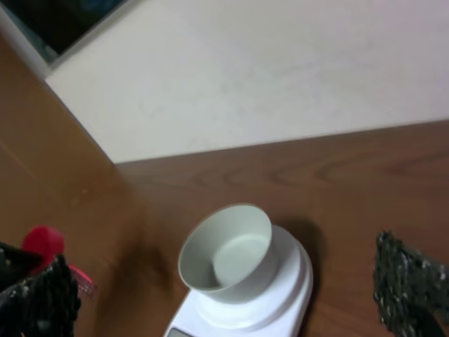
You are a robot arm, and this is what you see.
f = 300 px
Compute the distance between the fingertips and the white scale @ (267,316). Measure in metres. Reply in plain English.

0.246 m in a straight line.

